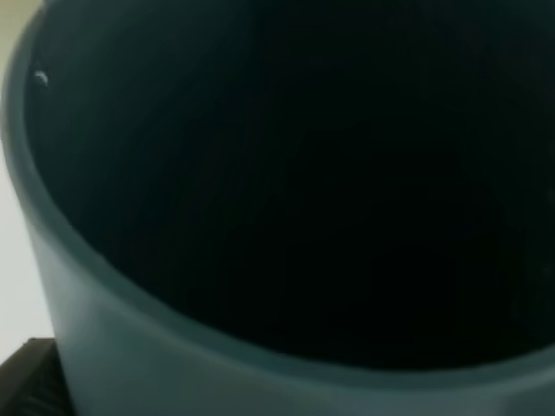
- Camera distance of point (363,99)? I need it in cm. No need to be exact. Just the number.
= 13
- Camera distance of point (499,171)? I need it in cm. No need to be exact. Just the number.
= 12
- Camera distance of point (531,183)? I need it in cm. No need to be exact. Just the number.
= 12
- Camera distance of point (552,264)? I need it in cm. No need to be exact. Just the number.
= 11
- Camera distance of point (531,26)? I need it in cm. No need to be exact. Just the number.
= 11
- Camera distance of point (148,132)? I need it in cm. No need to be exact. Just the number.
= 12
